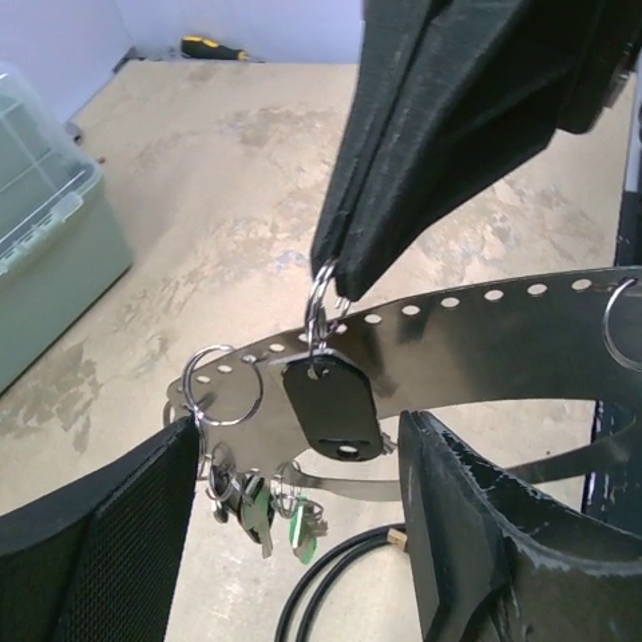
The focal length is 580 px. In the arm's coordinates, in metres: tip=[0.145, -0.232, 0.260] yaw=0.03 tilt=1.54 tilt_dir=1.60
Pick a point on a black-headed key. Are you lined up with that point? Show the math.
Black-headed key: at (333, 408)
Where the gripper would land, going straight down: (315, 443)
Gap right in the image ~ 0.006 m
Gap up in the image ~ 0.005 m
Image right, in the arm's axes = (cos(yaw), sin(yaw)) = (cos(0.03), sin(0.03)) = (1.000, 0.030)
Image up, in the arm's axes = (-sin(yaw), cos(yaw)) = (-0.030, 1.000)
Move = gap right * image right + gap up * image up = 0.006 * (1.000, 0.030) + 0.005 * (-0.030, 1.000) = (0.006, 0.005) m
New position = tip + move = (0.145, -0.232) + (0.006, 0.005) = (0.151, -0.227) m
Length of the move = sqrt(0.006**2 + 0.005**2) = 0.008 m
Lined up (within 0.02 m)? 0.008 < 0.02, so yes
